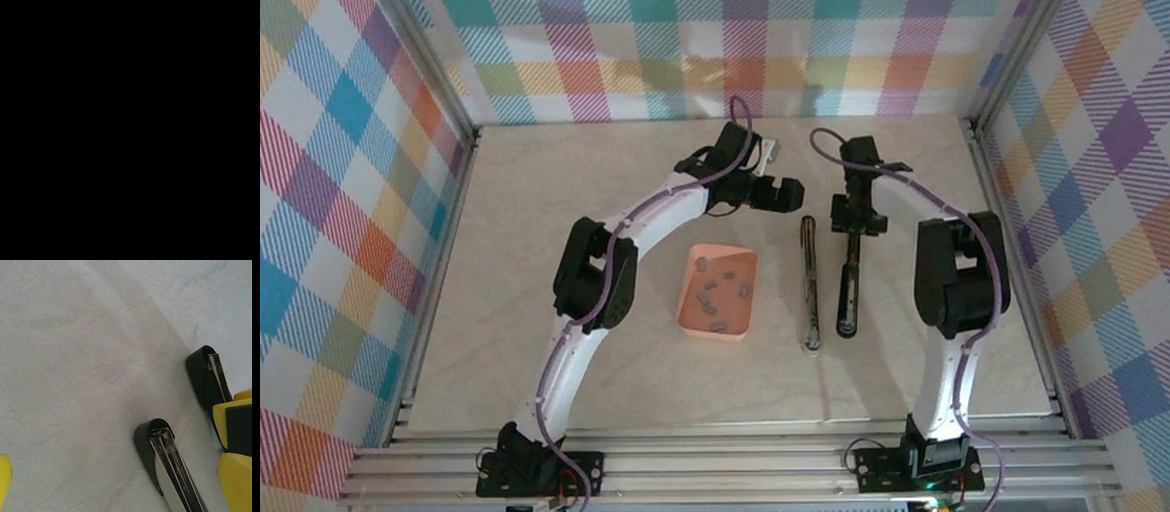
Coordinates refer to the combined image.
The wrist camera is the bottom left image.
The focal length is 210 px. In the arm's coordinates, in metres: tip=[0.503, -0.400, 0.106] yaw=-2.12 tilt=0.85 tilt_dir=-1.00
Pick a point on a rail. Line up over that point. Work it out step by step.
Rail: pixel (173, 465)
Spot straight below the gripper: (69, 458)
Offset right in the picture ≈ 0.077 m
Offset up in the picture ≈ -0.007 m
Picture right, in the arm's axes = (cos(yaw), sin(yaw)) = (cos(-2.12), sin(-2.12)) = (-0.522, -0.853)
Picture up, in the arm's axes = (-sin(yaw), cos(yaw)) = (0.853, -0.522)
Move = offset right * picture right + offset up * picture up = 0.077 * (-0.522, -0.853) + (-0.007) * (0.853, -0.522) = (-0.046, -0.062) m
Target = tip + move = (0.503, -0.400) + (-0.046, -0.062) = (0.457, -0.462) m
Length of the move = sqrt((-0.046)^2 + (-0.062)^2) = 0.077 m
Lined up before the move (within 0.02 m)? 0.077 >= 0.02, so no
